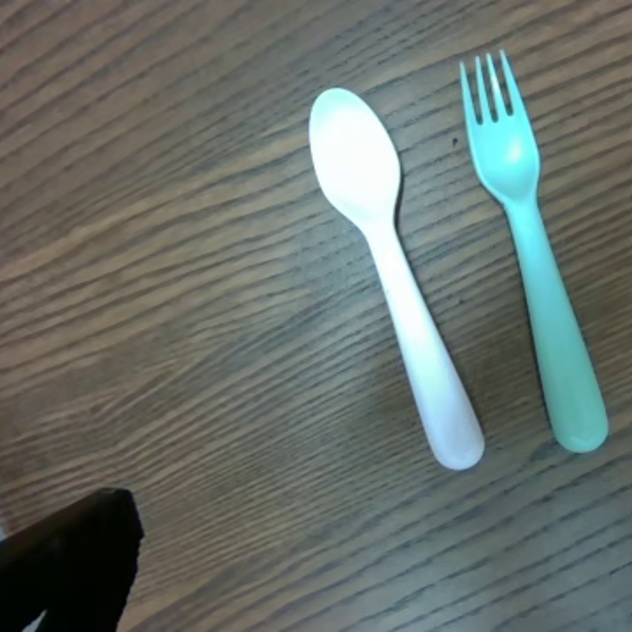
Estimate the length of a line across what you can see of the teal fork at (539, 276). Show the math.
Physical size ~ 16.3 cm
Edge pixels: (477, 59), (589, 450)
Size in pixels = sqrt((589 - 477)**2 + (450 - 59)**2) = 407 px
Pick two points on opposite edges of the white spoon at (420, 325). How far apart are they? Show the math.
Physical size ~ 15.9 cm
Edge pixels: (326, 90), (475, 462)
Size in pixels = sqrt((475 - 326)**2 + (462 - 90)**2) = 401 px
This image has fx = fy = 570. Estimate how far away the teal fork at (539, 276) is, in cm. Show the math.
Depth = focal length * physical size / size in pixels = 570 * 16.3 / 407 = 22.8 cm
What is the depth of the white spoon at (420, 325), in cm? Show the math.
Depth = focal length * physical size / size in pixels = 570 * 15.9 / 401 = 22.6 cm
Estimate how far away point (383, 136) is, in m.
0.223
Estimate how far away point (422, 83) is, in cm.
22.8
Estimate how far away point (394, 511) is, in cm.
24.4
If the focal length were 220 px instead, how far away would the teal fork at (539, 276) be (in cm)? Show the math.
Depth = focal length * physical size / size in pixels = 220 * 16.3 / 407 = 8.8 cm
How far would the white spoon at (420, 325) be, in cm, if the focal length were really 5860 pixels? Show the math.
Depth = focal length * physical size / size in pixels = 5860 * 15.9 / 401 = 232.4 cm
